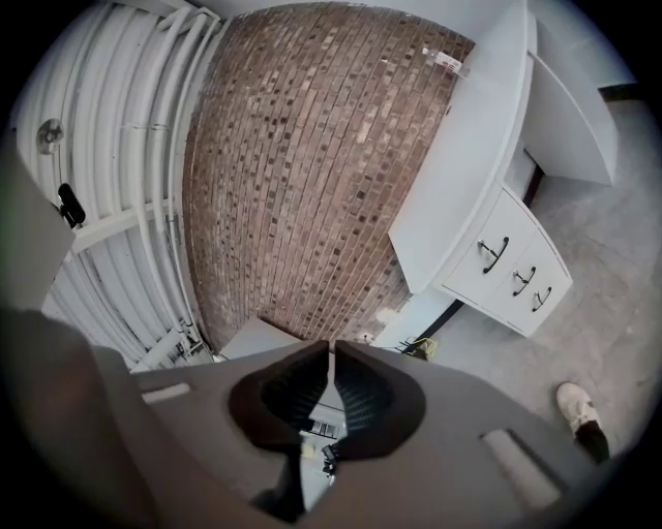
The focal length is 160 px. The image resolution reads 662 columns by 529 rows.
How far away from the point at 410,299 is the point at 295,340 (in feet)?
3.621

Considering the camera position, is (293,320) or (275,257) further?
(293,320)

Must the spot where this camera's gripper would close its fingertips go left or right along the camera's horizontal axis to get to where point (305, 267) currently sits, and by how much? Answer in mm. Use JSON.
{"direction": "left", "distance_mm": 182}

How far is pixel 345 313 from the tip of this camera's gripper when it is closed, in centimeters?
120.3

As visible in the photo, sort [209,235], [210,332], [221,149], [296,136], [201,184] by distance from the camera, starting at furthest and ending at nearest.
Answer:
[210,332]
[209,235]
[201,184]
[221,149]
[296,136]

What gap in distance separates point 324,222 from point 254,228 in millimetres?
549

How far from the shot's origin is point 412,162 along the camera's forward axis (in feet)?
2.316

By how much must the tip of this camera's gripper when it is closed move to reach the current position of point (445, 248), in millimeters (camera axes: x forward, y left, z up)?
(196, -259, 86)

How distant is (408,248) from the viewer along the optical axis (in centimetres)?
51.9

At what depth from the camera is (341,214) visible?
36.27 inches

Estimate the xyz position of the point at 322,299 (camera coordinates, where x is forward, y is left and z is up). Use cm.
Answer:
(123.6, 7.3, -28.8)

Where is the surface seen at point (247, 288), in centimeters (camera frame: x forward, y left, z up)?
(140.3, 80.9, -24.7)

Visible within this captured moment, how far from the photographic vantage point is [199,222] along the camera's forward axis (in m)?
1.216

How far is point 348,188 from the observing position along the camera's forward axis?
33.38 inches

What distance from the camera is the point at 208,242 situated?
4.216 feet

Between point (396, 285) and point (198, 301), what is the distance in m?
2.540

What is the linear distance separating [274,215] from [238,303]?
3.681 feet

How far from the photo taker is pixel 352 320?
1.268 m

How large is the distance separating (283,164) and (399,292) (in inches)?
45.52

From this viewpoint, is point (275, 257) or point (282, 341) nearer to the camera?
point (275, 257)

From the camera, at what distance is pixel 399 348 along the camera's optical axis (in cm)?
122.8

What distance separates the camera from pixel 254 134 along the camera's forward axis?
799 millimetres

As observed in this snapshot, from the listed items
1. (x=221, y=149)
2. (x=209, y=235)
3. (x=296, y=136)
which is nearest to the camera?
(x=296, y=136)

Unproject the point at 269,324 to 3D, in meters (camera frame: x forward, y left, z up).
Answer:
(1.450, 0.619, -0.618)

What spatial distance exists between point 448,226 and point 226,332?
8.855 feet

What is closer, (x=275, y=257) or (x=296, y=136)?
(x=296, y=136)

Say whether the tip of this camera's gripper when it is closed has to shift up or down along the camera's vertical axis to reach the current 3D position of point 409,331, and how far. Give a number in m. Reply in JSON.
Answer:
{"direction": "down", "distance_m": 0.504}
